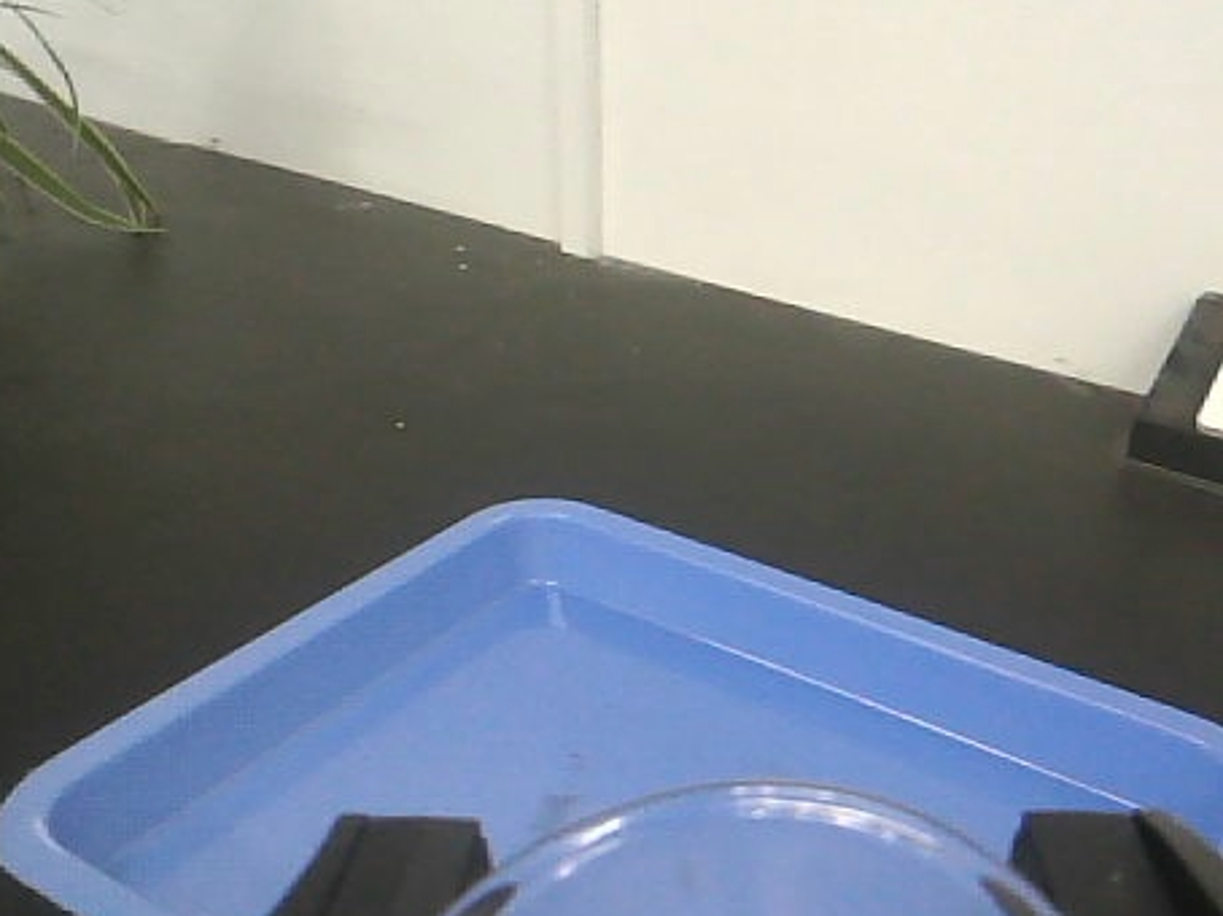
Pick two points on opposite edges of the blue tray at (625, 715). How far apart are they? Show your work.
Physical size: about 33.5 cm
Edges: (27, 777), (1064, 671)
Size in the image = sqrt((1064 - 27)^2 + (777 - 671)^2) = 1042 px
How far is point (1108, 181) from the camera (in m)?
0.737
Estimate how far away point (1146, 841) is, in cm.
11.1
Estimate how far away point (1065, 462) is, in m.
0.690
